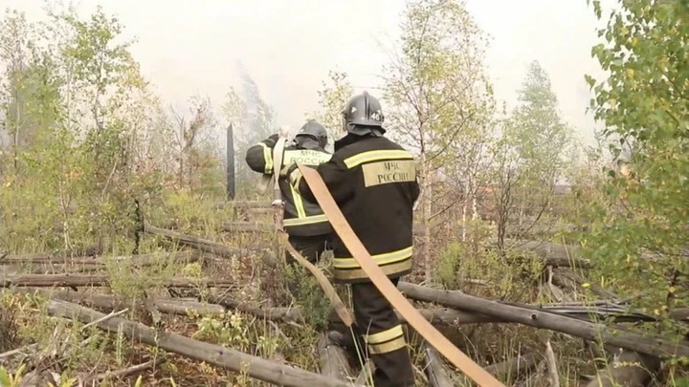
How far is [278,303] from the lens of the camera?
4.88 metres

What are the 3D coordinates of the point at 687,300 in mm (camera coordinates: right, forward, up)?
(1879, 3168, -587)

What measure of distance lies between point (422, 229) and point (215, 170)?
10.4m

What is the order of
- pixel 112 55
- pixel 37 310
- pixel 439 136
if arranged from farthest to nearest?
pixel 112 55 > pixel 439 136 > pixel 37 310

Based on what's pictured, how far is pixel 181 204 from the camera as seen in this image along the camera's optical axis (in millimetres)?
10508

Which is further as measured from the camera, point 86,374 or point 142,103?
point 142,103

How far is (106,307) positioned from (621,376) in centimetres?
384

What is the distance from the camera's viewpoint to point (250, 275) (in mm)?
5520

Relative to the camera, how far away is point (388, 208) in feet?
12.7

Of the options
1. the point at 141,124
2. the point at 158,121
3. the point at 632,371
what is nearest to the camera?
the point at 632,371

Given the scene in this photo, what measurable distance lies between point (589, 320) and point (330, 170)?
2.12 m

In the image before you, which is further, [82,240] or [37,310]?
[82,240]

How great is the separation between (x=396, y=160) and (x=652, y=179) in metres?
1.57

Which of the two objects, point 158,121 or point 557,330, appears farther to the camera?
point 158,121

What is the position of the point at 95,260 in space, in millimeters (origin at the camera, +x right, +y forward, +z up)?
(-2937, 6816, -789)

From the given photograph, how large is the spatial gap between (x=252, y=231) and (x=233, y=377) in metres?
4.79

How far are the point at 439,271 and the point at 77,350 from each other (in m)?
3.14

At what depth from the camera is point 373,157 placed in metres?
3.83

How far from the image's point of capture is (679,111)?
2.93 meters

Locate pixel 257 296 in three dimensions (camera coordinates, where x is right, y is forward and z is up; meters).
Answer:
(-0.74, 4.94, -0.88)

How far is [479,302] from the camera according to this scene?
4.28m

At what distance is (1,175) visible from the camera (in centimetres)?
1362

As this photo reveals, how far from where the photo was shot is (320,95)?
793 cm
